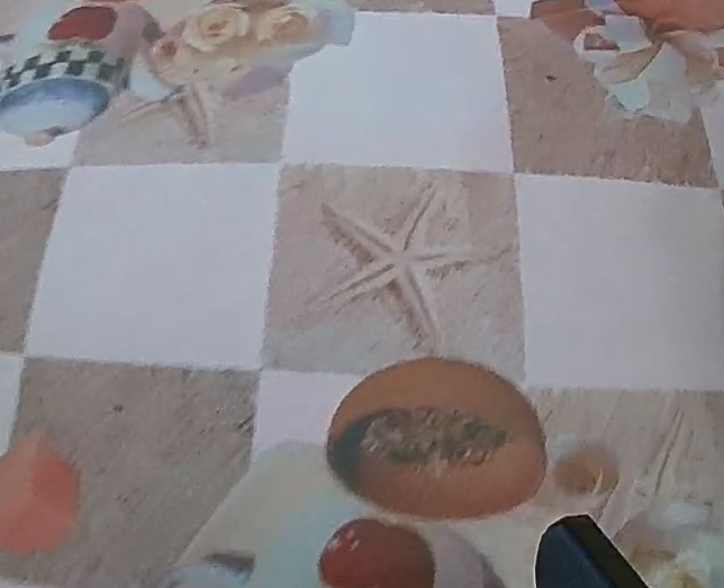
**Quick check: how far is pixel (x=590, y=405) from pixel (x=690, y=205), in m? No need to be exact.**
0.07m

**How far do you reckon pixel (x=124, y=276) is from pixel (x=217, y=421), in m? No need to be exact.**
0.05m

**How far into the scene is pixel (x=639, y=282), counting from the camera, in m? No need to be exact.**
0.18m

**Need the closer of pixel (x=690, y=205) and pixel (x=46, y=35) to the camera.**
pixel (x=690, y=205)

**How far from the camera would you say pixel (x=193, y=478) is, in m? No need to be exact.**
0.16m

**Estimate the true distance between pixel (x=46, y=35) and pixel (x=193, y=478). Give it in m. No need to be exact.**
0.17m

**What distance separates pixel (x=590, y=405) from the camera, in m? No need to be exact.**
0.16m

